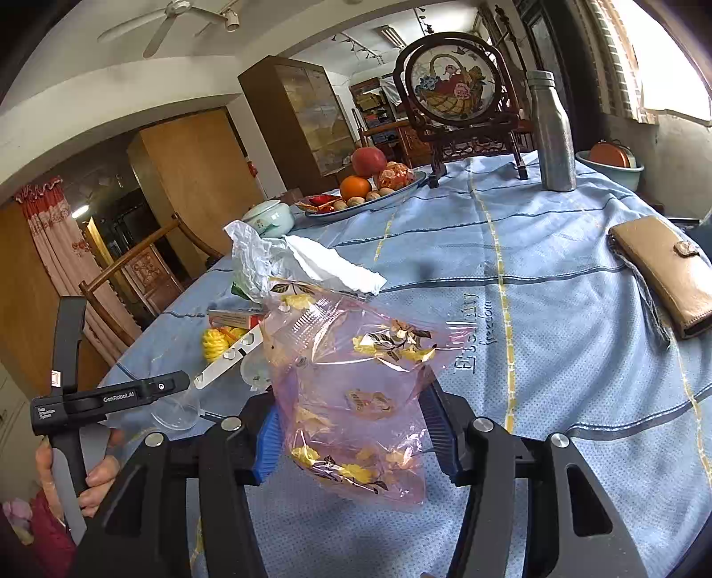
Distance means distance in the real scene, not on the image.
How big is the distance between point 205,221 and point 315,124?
1.449 meters

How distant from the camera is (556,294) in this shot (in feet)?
0.608

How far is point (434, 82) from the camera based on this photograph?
1.436 ft

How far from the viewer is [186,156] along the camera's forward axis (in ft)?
5.654

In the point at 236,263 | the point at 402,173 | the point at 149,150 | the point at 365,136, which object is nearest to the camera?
the point at 236,263

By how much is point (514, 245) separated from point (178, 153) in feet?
8.069

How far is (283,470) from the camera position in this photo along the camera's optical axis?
0.147m

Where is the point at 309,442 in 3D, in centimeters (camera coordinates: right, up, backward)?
(-2.0, -5.7, -10.0)

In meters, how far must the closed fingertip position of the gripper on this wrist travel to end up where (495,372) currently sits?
0.092

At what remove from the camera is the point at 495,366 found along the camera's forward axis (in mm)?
161

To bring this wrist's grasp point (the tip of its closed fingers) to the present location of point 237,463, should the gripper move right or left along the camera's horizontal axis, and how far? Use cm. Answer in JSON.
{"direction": "left", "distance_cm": 3.6}

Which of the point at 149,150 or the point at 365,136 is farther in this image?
the point at 149,150

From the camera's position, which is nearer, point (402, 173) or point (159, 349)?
point (159, 349)

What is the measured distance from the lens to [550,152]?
1.059 ft

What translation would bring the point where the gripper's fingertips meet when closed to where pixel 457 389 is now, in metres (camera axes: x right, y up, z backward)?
(0.062, -0.019, -0.031)

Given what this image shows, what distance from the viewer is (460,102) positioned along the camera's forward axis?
44.3cm

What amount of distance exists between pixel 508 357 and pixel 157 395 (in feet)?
0.875

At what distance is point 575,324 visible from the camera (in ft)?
0.507

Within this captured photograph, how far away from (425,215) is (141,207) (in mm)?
4344

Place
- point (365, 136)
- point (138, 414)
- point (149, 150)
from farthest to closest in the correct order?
point (149, 150)
point (365, 136)
point (138, 414)

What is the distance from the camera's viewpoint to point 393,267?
0.307 meters

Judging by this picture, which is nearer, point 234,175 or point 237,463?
point 237,463

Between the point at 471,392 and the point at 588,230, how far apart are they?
260 mm

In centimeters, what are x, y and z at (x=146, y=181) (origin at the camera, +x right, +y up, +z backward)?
(-172.8, 99.4, -156.8)

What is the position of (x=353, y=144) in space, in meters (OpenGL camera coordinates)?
(-0.068, 2.079, -3.161)

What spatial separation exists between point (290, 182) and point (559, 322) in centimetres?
270.3

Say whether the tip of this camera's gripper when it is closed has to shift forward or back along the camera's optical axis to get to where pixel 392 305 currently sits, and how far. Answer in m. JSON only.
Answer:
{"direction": "forward", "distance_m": 0.124}
